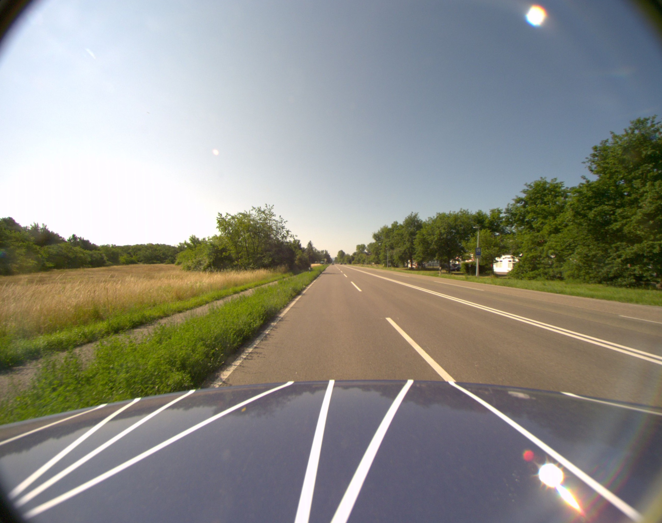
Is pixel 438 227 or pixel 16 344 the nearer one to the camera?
pixel 16 344

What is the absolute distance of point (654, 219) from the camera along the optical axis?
12891 millimetres

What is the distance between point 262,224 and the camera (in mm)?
34874

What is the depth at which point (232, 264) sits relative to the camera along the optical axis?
37.4m

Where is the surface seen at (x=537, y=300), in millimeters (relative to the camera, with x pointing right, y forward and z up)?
(8889, 10054, -1558)

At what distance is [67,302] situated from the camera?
20.3ft

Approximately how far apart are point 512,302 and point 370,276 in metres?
14.7

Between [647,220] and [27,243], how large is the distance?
95954 millimetres

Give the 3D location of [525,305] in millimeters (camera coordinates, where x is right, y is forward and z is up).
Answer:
(7330, 8807, -1544)

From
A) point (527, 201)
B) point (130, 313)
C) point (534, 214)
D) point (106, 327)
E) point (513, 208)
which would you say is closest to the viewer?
point (106, 327)

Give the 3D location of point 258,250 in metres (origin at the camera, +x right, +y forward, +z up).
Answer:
(-11.89, 37.43, 2.13)

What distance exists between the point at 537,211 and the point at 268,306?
2927 cm

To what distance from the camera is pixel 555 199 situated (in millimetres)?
28198

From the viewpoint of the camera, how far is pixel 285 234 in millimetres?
34768

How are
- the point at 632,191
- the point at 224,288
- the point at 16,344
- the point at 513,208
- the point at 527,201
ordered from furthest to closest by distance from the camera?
the point at 513,208 > the point at 527,201 > the point at 632,191 > the point at 224,288 > the point at 16,344

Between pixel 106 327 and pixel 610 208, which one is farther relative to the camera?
pixel 610 208

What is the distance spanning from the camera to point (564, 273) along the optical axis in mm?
20388

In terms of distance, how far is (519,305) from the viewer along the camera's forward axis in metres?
8.81

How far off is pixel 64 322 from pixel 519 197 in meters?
39.4

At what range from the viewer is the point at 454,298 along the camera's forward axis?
32.3 feet

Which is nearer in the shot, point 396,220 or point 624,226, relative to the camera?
point 624,226

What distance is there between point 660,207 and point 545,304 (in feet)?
43.5

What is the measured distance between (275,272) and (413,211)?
4374 cm
